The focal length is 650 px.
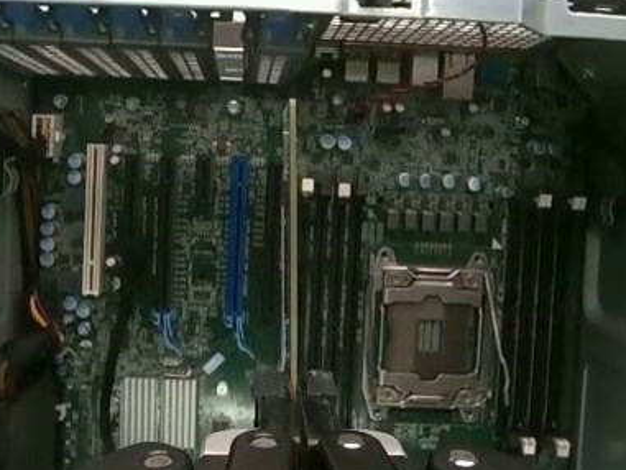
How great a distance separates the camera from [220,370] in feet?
1.262

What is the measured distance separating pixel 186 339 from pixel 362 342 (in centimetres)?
10.4

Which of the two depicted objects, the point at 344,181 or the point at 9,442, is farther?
the point at 344,181

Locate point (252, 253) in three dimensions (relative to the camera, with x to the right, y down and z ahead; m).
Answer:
(-0.036, 0.011, 0.379)

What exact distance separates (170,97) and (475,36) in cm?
17.1

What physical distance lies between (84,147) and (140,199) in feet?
0.146

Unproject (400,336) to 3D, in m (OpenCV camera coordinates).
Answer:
(0.051, 0.059, 0.391)

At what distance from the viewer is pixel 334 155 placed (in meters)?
0.380

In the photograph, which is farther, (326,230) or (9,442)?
(326,230)

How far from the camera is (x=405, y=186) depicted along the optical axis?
0.379 metres

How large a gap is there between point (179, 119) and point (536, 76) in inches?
8.07

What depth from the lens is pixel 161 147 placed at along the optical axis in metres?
0.370

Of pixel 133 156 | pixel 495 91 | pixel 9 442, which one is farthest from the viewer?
pixel 495 91

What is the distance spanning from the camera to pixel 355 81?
0.375 meters

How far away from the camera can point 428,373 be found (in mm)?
394

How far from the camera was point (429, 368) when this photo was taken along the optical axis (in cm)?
39.4

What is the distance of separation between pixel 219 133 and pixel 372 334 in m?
0.148

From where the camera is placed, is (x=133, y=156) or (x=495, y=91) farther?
(x=495, y=91)

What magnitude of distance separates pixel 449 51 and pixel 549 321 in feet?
0.563

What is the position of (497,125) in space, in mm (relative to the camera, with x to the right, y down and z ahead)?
(108, -65, 390)

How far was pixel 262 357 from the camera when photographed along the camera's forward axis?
1.267 feet

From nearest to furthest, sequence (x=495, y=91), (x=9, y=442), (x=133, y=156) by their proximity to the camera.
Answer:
(x=9, y=442) → (x=133, y=156) → (x=495, y=91)

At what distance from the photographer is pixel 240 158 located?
0.371 meters
